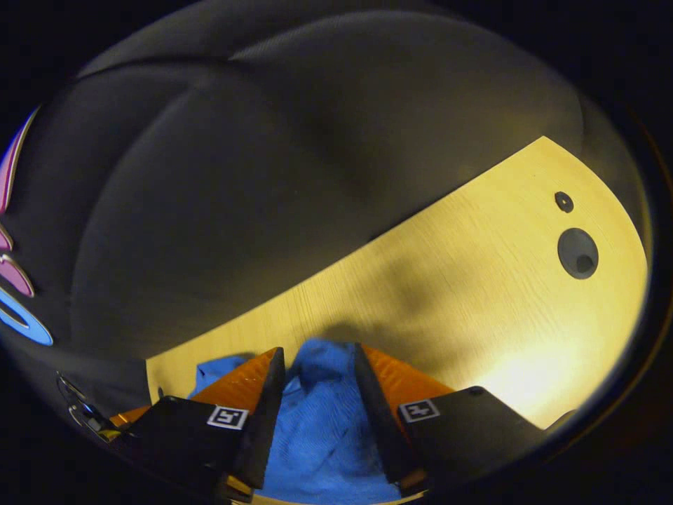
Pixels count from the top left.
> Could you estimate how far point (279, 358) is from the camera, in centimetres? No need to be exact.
12 cm
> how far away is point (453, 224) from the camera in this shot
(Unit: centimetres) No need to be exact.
20 cm
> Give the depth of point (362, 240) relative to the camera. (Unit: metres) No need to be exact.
0.23 m
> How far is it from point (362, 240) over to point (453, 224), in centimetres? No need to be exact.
10 cm
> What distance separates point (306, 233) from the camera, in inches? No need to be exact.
7 in
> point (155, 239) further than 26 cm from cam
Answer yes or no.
no
